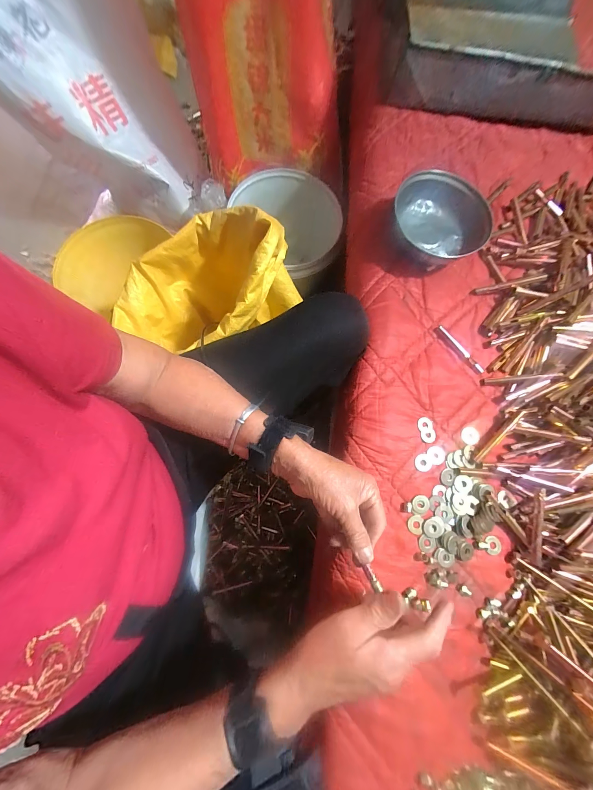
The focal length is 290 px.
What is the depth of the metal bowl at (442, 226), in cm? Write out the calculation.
Opposite edges: (391, 219), (492, 220)
Real span ≈ 14.9 cm
Span in pixels = √((492 − 391)² + (220 − 219)²) = 101 px
Depth = focal length × real span / span in pixels = 290 × 14.9 / 101 = 42.8 cm
